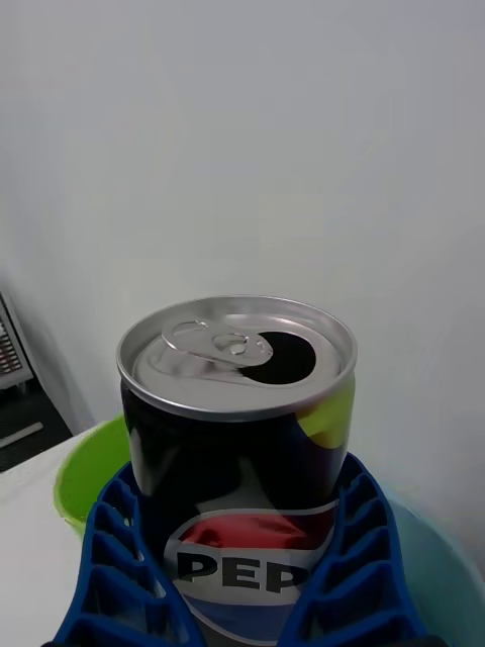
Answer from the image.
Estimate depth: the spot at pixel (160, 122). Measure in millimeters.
323 millimeters

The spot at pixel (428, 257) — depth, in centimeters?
18.3 centimeters

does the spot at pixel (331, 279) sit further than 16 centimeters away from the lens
yes

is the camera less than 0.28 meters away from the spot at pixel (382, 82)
yes

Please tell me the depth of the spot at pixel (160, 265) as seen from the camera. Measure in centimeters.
42.4 centimeters

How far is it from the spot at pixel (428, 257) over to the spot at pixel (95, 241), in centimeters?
49.2 centimeters

